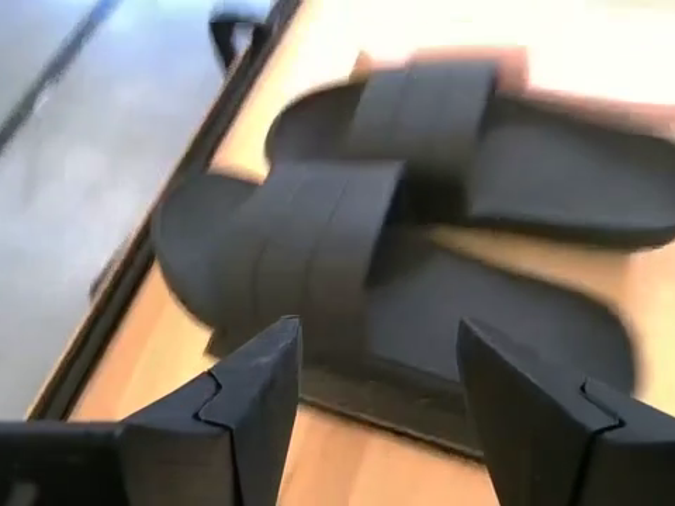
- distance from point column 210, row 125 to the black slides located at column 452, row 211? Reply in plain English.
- The 3D distance between point column 210, row 125 and the black slides located at column 452, row 211 comes to 13.0 in.
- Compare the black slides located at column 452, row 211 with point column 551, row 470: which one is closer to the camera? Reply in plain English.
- Weighing the black slides located at column 452, row 211 against point column 551, row 470 for camera distance, the nearer is point column 551, row 470.
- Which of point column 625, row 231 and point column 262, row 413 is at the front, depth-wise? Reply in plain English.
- In the depth comparison of point column 625, row 231 and point column 262, row 413, the closer one is point column 262, row 413.
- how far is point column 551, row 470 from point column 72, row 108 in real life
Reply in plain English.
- The estimated distance from point column 551, row 470 to point column 72, row 108 is 76.4 in.
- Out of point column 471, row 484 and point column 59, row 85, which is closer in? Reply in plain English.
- Measured from the camera, the closer of point column 471, row 484 and point column 59, row 85 is point column 471, row 484.
